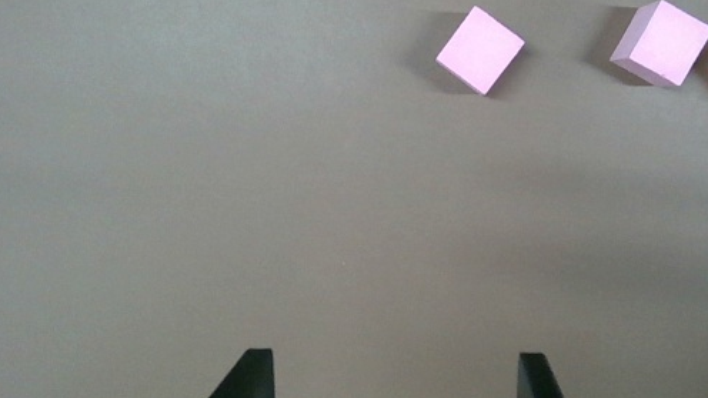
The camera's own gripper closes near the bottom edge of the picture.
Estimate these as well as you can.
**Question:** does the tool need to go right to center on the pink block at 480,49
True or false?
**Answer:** true

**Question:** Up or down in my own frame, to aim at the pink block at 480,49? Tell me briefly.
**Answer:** The gripper should go up.

